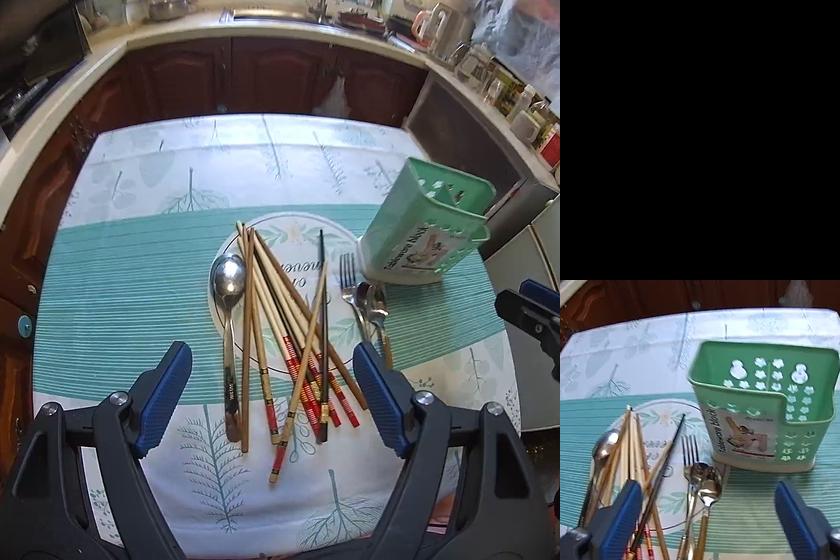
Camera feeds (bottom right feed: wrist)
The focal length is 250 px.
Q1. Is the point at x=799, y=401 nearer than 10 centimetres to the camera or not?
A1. no

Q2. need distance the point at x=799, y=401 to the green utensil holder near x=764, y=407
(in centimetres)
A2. 7.5 centimetres

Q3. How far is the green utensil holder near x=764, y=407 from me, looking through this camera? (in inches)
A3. 7.7 inches

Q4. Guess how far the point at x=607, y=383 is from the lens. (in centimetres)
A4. 44.8 centimetres

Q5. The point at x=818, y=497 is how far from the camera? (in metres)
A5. 0.263 metres

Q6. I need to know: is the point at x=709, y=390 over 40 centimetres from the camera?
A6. no

